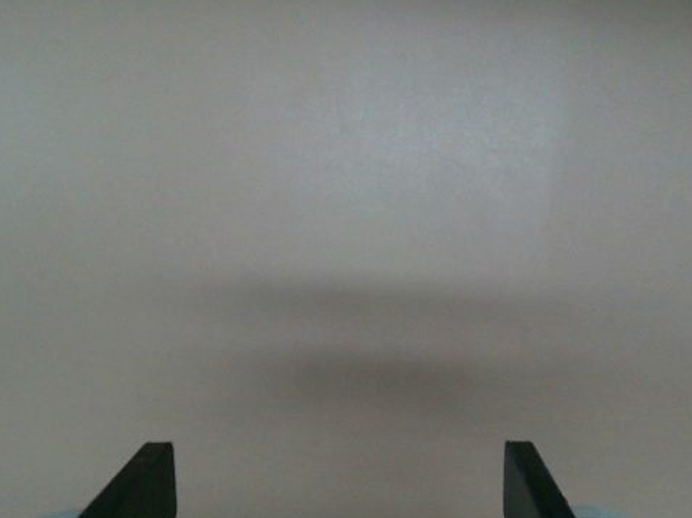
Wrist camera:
Prompt: Camera-to-spot at pixel (331, 136) range (inches)?
Response: 20.3 in

Prompt: What distance is the spot at pixel (494, 371) from the camera at (inches)?
Response: 20.5 in

Prompt: Work out how far the spot at pixel (130, 238) is from the camera's viewpoint. Answer in inches.
Response: 21.4 in

Prompt: Can you measure the spot at pixel (324, 329) to the spot at pixel (494, 371) (inches)?
Response: 6.5 in

Prompt: Give me the direct distance from the spot at pixel (613, 250) to the spot at pixel (130, 238). Answer in inches.
Response: 17.8 in

Prompt: Determine the distance from the spot at pixel (67, 299) to the spot at pixel (331, 136). Answer in inches.
Response: 11.9 in

Prompt: If I'm looking through this camera, how far away is the spot at pixel (613, 250) (inches)?
Response: 19.6 in

